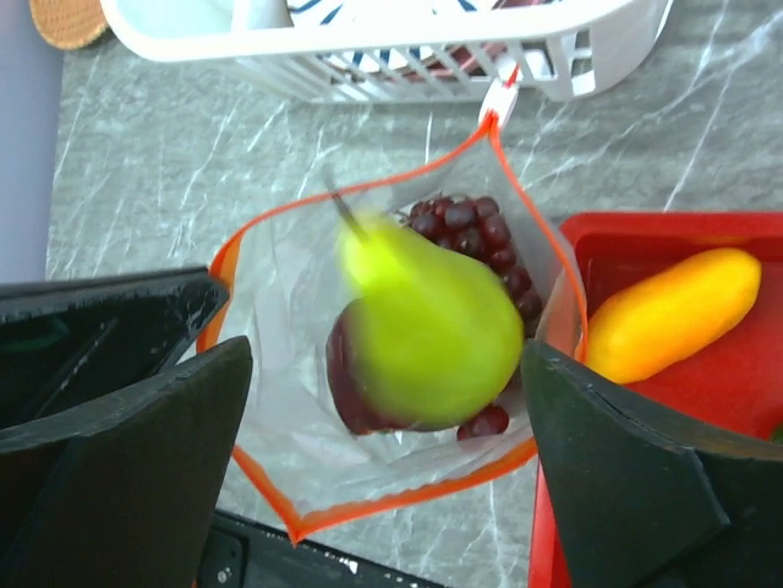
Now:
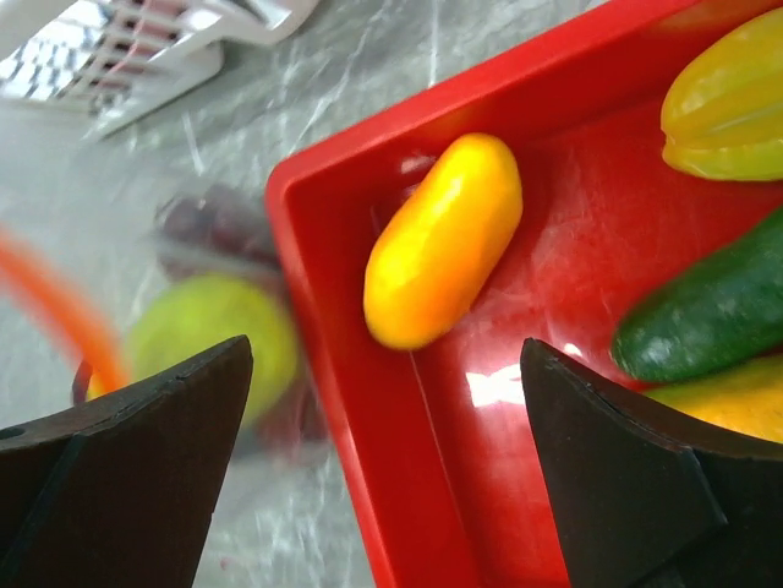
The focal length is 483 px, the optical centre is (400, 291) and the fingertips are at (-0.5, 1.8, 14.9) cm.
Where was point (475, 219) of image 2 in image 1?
[718, 310]
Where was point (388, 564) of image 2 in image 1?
[550, 569]
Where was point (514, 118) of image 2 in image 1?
[772, 250]
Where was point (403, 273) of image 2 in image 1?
[644, 330]
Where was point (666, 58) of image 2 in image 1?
out of view
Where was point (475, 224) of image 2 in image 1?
[716, 313]
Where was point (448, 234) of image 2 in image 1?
[694, 315]
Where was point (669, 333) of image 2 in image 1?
out of view
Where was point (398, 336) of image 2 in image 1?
[612, 372]
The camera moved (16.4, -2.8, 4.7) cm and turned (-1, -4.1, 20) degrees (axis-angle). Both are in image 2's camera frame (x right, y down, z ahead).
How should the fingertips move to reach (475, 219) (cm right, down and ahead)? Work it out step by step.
Same point in image 1: (718, 310)
Lens distortion: small
Corrected for the turn = (718, 310) rotated by (1, 4.1, -20) degrees = (755, 181)
Parallax in x = 755 − 475 = 280 px
Pixels from centre = 755 − 400 = 355 px
Depth = (focal length × move right − pixels from centre × move ahead) / parallax = (483 × 16.4 − 355 × 4.7) / 280 = (7921.2 − 1668.5) / 280 = 6252.7 / 280 = 22.3 cm
Right of the camera = (x − centre x) × depth / focal length = (475 − 400) × 22.3 / 483 = 3.5 cm
Down from the camera = (y − centre y) × depth / focal length = (219 − 291) × 22.3 / 483 = -3.3 cm
Offset = (right, down, depth) − fingertips = (3.5, -3.3, 22.3) − (-0.5, 1.8, 14.9) = (4.0, -5.1, 7.4) cm
If I closed now, would that point be between the fingertips? no
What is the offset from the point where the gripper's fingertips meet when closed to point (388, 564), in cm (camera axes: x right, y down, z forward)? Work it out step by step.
Same point in image 1: (550, 569)
Lens distortion: small
Corrected for the turn = (550, 569) rotated by (1, 4.1, -20) degrees = (674, 491)
Parallax in x = 674 − 388 = 286 px
Pixels from centre = 674 − 400 = 274 px
Depth = (focal length × move right − pixels from centre × move ahead) / parallax = (483 × 16.4 − 274 × 4.7) / 286 = (7921.2 − 1287.8) / 286 = 6633.4 / 286 = 23.2 cm
Right of the camera = (x − centre x) × depth / focal length = (388 − 400) × 23.2 / 483 = -0.6 cm
Down from the camera = (y − centre y) × depth / focal length = (564 − 291) × 23.2 / 483 = 13.1 cm
Offset = (right, down, depth) − fingertips = (-0.6, 13.1, 23.2) − (-0.5, 1.8, 14.9) = (-0.1, 11.3, 8.3) cm
If I closed now, would that point be between the fingertips? no
